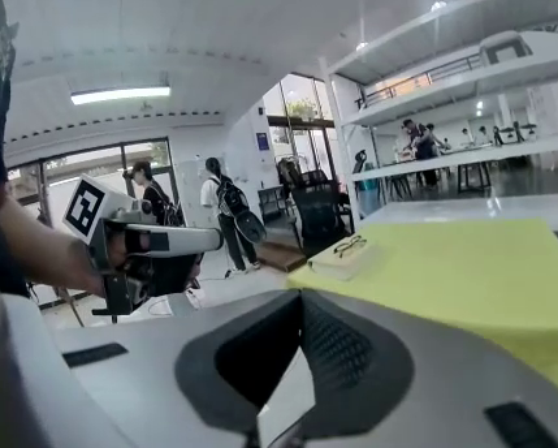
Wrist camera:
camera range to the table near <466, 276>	0.4 m
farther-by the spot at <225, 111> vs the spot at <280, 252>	0.9 m
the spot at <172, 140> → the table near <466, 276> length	4.7 m
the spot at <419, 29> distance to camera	0.7 m
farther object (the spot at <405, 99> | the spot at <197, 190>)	The spot at <197, 190>
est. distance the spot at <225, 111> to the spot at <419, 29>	4.1 m
